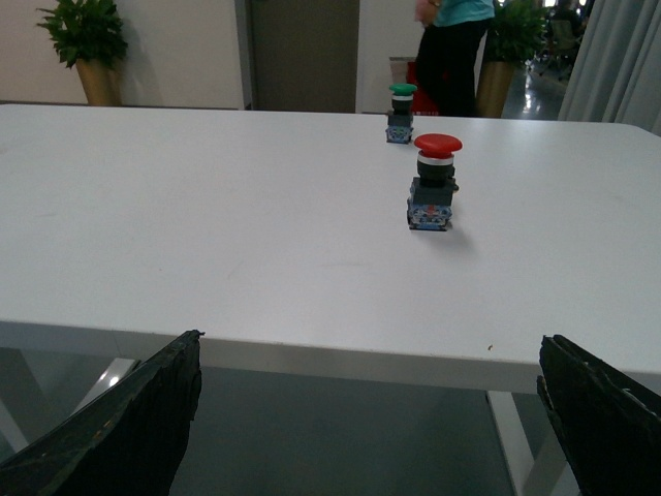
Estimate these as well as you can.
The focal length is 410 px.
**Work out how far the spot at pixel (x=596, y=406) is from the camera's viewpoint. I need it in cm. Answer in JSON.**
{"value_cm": 7.9}

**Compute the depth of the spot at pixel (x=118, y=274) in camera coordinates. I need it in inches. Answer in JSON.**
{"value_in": 12.3}

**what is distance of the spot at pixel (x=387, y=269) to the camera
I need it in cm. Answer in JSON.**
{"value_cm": 31.9}

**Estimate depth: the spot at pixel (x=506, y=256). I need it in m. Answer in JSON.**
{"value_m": 0.334}

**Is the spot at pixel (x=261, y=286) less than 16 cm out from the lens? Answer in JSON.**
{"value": false}

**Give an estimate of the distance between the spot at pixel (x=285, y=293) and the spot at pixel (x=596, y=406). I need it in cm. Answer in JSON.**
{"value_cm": 22.8}

